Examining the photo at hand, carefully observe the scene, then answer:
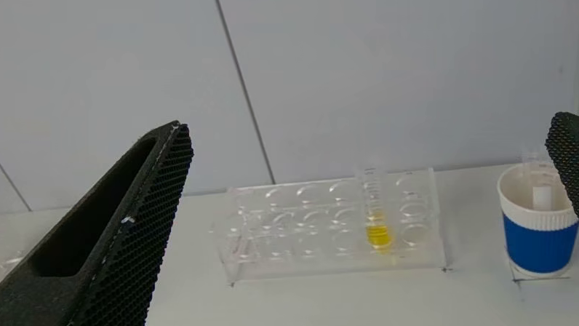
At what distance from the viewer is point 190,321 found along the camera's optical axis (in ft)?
1.641

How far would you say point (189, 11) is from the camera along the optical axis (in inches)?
21.60

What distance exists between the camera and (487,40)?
20.28 inches

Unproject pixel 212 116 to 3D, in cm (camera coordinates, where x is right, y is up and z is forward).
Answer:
(-9.8, 6.1, 62.4)

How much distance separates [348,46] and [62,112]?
39.2 centimetres

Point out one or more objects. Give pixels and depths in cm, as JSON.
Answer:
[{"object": "blue cup", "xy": [539, 225], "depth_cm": 39.2}, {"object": "single yellow tube", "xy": [378, 211], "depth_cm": 48.8}]

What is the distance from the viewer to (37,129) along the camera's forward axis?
67.9 centimetres

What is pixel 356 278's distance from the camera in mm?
493

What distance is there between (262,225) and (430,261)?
194 millimetres

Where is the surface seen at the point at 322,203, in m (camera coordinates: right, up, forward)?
(0.042, -0.049, 0.584)

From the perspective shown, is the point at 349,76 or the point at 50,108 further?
the point at 50,108

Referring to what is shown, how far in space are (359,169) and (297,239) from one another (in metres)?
0.163

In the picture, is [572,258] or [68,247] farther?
[572,258]

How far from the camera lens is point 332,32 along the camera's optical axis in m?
0.537

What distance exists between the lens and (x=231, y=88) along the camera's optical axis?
59.7 centimetres

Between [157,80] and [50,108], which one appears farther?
[50,108]

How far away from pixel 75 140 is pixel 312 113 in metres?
0.335

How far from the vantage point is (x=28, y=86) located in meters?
0.640
